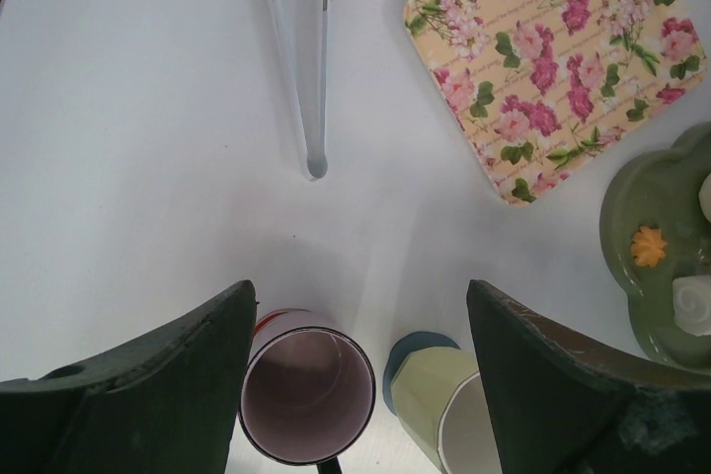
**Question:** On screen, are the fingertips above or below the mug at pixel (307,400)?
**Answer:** Above.

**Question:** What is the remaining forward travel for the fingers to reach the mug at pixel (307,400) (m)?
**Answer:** 0.035 m.

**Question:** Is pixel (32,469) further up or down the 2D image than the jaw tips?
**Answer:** Down.

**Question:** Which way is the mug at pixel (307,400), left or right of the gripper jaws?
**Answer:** Left.

